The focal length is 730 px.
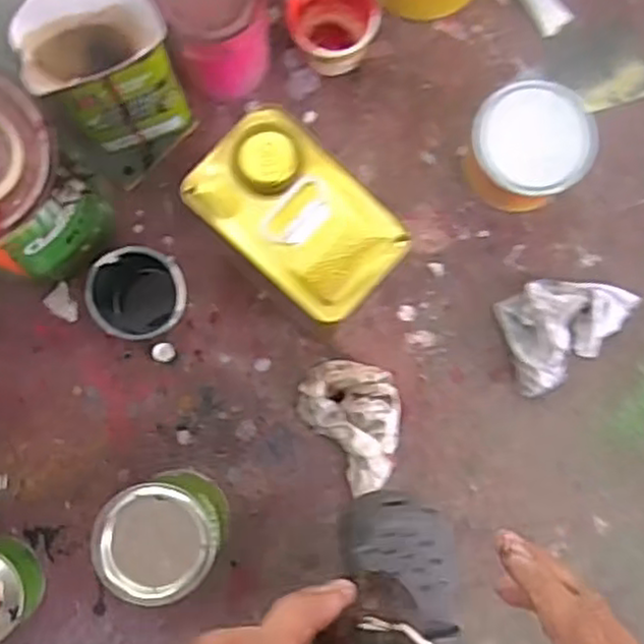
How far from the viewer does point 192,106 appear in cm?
87.2

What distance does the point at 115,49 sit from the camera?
756 mm

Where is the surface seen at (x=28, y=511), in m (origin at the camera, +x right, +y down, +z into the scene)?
(-0.323, 0.210, 0.815)

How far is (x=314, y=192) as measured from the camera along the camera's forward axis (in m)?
0.60

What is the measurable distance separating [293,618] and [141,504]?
1.475ft

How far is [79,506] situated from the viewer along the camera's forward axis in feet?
2.69

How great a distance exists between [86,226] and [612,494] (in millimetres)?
661

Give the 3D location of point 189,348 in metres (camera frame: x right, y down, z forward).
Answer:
(-0.150, 0.030, 0.835)

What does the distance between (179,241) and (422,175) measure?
298 millimetres

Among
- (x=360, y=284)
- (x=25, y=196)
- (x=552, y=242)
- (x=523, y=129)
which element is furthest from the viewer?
(x=552, y=242)

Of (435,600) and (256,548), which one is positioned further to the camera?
(256,548)

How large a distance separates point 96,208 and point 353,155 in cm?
31.5

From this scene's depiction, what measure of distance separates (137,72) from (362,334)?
0.36 m

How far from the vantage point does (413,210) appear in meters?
0.86

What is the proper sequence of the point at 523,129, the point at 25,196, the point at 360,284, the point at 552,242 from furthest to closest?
the point at 552,242 > the point at 523,129 > the point at 25,196 > the point at 360,284

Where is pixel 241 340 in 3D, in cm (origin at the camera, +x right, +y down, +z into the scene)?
(-9.2, 2.1, 84.0)

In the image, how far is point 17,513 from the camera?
814 millimetres

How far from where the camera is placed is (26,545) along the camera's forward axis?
804mm

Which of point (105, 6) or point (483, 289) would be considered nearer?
point (105, 6)

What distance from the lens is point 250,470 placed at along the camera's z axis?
2.685ft

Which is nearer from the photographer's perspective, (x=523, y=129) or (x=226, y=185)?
(x=226, y=185)

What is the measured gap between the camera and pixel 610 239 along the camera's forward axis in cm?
86.8

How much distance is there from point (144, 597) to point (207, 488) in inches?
5.37
